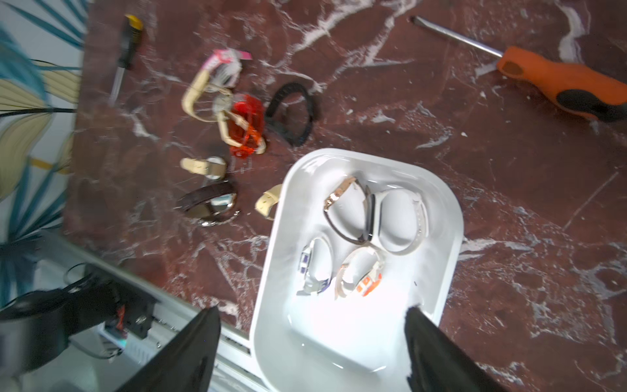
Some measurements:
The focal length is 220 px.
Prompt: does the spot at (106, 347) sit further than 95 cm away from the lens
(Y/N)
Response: N

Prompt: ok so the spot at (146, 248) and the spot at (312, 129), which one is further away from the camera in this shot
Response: the spot at (146, 248)

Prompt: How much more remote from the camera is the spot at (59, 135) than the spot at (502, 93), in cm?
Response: 30.7 cm

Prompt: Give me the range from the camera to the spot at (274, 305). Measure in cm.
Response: 26.6 cm

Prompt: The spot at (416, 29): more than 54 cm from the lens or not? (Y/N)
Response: N

